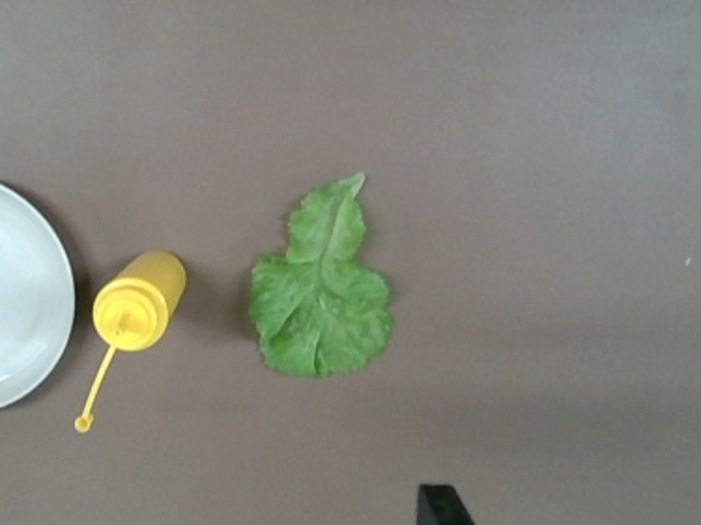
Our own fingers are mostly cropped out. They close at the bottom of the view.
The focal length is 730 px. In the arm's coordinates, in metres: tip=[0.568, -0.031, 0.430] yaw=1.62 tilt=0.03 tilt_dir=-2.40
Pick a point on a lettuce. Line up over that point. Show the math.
Lettuce: at (320, 290)
Where the gripper would land: (251, 262)
Offset right in the image: about 0.055 m
Offset up in the image: about -0.021 m
Image right, in the arm's axes = (cos(yaw), sin(yaw)) = (cos(1.62), sin(1.62)) = (-0.049, 0.999)
Image up, in the arm's axes = (-sin(yaw), cos(yaw)) = (-0.999, -0.049)
Move = offset right * image right + offset up * image up = 0.055 * (-0.049, 0.999) + (-0.021) * (-0.999, -0.049) = (0.018, 0.056) m
Target = tip + move = (0.568, -0.031) + (0.018, 0.056) = (0.586, 0.025) m
Distance to move = sqrt(0.018^2 + 0.056^2) = 0.059 m
Already lined up (within 0.02 m)? 0.059 >= 0.02, so no
